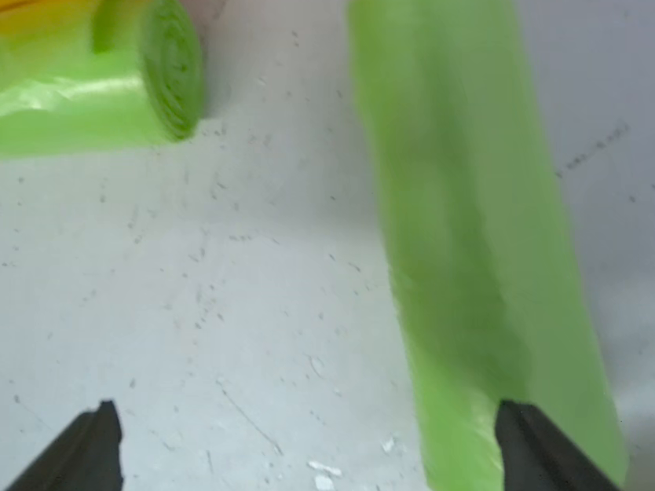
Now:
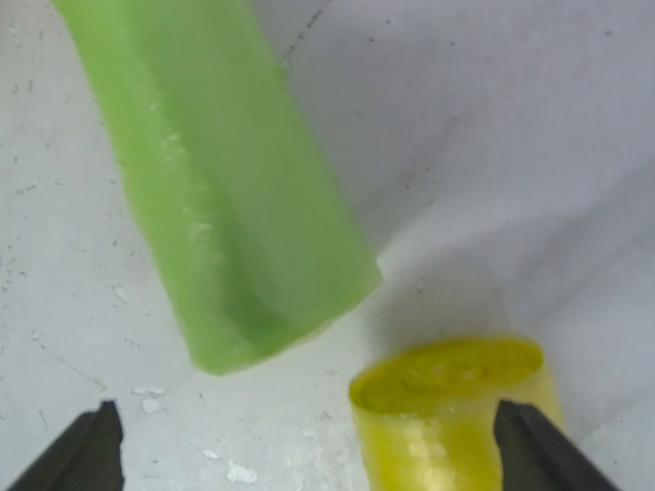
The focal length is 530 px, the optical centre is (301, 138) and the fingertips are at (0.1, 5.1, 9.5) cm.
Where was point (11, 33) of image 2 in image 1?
[258, 84]
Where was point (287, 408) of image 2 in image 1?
out of view
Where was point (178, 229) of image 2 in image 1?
[448, 348]
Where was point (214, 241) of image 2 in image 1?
[479, 369]
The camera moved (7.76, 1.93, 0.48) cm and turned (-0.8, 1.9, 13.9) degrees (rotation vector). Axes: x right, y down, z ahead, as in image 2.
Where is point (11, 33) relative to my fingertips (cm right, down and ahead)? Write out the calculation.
In image 1: (258, 84)
Lens distortion: small
Corrected for the turn = (258, 84) rotated by (0.8, -1.9, -13.9) degrees = (228, 90)
Parallax in x = 228 − 11 = 217 px
Pixels from centre = 228 − 301 = -73 px
Depth = (focal length × move right − pixels from centre × move ahead) ÷ parallax = (530 × 7.76 − (-73) × 0.48) ÷ 217 = (4112.8 − (-35.04)) ÷ 217 = 4147.84 ÷ 217 = 19.1 cm
Right of the camera ≈ -10.5 cm
Down from the camera ≈ -3.5 cm
From the fingertips = (right, down, depth) − fingertips = (-10.5, -3.5, 19.1) − (0.1, 5.1, 9.5) = (-10.6, -8.6, 9.6) cm
Between the fingers? no
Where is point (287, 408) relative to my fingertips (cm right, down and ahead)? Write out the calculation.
In image 1: out of view, so can't triangulate
Depth ≈ 16.9 cm
Right of the camera ≈ -0.4 cm
Down from the camera ≈ 8.0 cm
From the fingertips = (right, down, depth) − fingertips = (-0.4, 8.0, 16.9) − (0.1, 5.1, 9.5) = (-0.5, 2.9, 7.4) cm
Between the fingers? no
